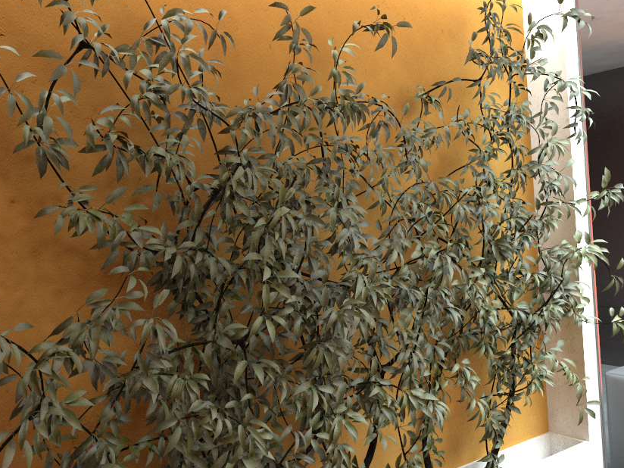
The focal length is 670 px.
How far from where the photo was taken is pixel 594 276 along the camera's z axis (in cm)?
355

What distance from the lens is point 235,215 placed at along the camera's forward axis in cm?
235

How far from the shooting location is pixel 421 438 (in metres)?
2.78

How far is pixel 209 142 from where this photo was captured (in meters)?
2.55

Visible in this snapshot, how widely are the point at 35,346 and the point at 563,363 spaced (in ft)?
8.17

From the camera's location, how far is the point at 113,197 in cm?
206

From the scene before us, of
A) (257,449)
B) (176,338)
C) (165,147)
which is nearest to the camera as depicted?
(176,338)

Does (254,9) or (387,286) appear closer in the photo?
(387,286)

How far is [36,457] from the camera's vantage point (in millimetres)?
2178

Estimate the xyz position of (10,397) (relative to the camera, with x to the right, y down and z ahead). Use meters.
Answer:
(-0.94, 0.51, 2.14)

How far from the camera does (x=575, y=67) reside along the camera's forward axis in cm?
352

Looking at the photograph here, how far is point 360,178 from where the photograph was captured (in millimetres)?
2968

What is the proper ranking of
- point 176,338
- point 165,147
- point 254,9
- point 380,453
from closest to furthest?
point 176,338 < point 165,147 < point 254,9 < point 380,453

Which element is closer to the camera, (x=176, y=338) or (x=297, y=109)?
(x=176, y=338)

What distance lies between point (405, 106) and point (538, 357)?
1.41m

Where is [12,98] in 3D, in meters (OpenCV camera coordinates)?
(-0.87, -0.40, 2.00)

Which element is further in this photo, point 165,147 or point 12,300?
point 165,147

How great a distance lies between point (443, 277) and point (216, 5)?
1356 mm

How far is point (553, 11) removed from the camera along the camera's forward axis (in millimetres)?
3509

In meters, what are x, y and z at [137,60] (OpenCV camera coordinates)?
(-0.58, -0.58, 2.27)

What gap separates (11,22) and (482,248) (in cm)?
214

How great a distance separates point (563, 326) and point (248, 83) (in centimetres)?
216

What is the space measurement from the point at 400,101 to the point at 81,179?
1520mm
